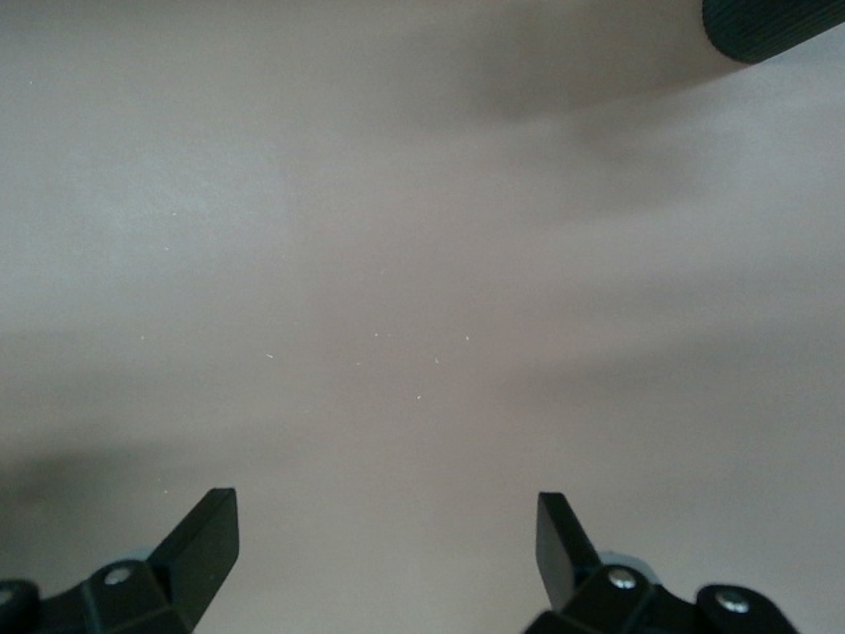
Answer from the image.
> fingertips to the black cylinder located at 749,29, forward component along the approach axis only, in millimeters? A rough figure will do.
258 mm.
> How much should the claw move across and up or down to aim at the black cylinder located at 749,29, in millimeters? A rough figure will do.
Right: 264 mm, then up: 256 mm.
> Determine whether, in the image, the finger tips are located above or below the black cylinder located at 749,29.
Below.
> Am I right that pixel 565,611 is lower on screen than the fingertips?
Yes.
